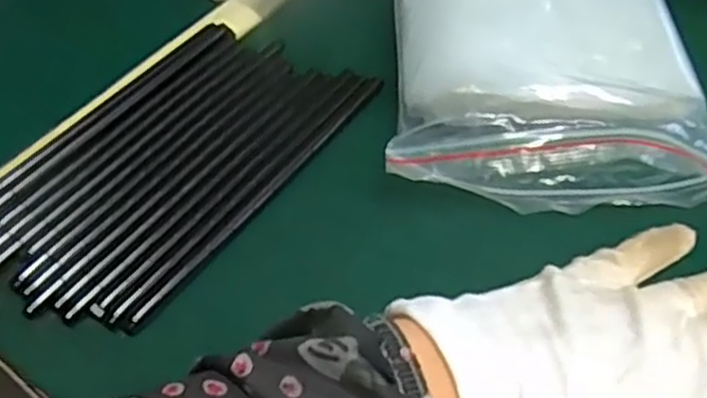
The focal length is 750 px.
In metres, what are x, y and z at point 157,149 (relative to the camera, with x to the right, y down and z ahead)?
(-0.095, -0.024, 0.365)

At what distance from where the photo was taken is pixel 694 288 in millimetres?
285

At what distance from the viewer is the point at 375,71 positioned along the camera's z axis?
1.290 feet

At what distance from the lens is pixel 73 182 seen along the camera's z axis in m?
0.351

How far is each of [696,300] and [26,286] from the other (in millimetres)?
268

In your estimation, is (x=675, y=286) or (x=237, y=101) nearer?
(x=675, y=286)

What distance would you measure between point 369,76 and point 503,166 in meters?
0.089

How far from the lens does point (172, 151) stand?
36.4cm

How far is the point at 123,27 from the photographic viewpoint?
1.990ft

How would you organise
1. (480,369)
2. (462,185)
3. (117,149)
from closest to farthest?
(480,369), (462,185), (117,149)

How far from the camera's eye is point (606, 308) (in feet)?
0.872

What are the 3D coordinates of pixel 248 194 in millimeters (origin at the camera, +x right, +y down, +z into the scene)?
(-48, -2, 346)

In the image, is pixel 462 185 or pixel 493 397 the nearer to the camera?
pixel 493 397

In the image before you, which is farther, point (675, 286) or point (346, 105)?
point (346, 105)

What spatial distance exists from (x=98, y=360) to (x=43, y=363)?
0.072 ft

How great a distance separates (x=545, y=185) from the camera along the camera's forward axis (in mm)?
340

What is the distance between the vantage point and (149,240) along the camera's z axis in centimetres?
33.0

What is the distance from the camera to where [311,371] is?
214mm

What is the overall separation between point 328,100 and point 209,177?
75mm

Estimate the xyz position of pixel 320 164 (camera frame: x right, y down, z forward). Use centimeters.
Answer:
(-1.6, -1.6, 35.9)

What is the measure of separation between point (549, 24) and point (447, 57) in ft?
0.180

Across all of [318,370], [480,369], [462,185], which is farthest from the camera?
[462,185]

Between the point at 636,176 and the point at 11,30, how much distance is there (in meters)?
0.430
